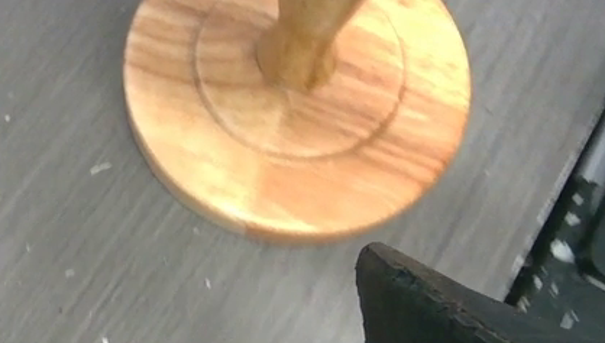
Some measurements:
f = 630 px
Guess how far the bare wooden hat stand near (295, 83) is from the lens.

0.274 meters

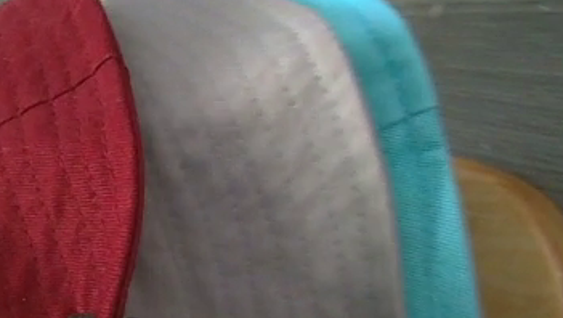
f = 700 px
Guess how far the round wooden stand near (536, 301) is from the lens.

0.245 meters

